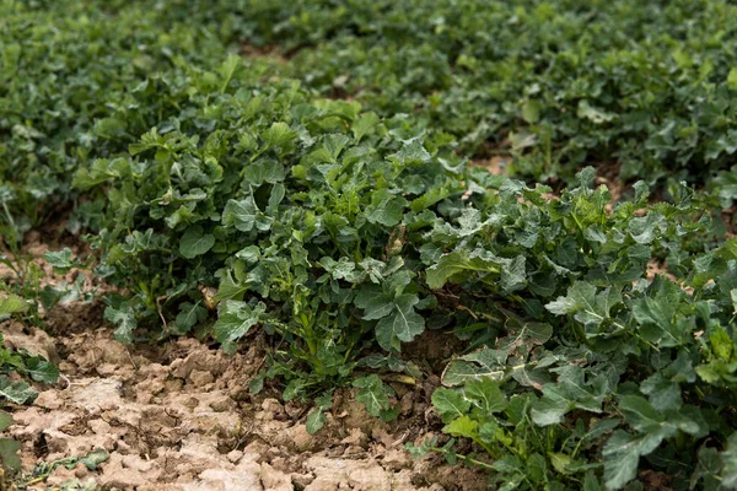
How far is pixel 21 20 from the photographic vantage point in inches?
246

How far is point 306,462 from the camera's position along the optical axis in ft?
9.53

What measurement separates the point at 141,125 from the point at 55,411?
1.81m

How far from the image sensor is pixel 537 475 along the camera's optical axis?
8.27ft

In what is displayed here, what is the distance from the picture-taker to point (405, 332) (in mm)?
2990

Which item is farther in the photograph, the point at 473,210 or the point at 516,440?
the point at 473,210

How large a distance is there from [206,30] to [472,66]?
2420mm

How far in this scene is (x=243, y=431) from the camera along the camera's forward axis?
306cm

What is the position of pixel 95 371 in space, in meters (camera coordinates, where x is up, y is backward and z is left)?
(-0.50, -3.38, 1.08)

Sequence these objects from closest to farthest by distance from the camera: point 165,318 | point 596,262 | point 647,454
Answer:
point 647,454 → point 596,262 → point 165,318

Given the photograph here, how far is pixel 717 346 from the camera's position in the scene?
8.00 feet

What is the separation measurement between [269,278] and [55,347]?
106 centimetres

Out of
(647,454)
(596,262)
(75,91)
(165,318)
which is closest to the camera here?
(647,454)

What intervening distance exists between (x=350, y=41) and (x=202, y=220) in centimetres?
325

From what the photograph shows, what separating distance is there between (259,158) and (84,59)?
7.64 ft

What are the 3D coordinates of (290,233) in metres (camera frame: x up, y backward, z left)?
(0.04, -3.19, 0.29)

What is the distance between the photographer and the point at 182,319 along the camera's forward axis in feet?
11.5

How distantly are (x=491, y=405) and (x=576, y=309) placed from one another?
41 centimetres

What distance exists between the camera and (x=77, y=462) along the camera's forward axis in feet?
9.05

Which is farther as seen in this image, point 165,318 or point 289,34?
point 289,34

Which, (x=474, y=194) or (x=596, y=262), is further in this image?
(x=474, y=194)

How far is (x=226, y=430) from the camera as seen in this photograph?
9.98 feet

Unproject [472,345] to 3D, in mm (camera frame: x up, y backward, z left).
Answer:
(-364, -3111, -378)
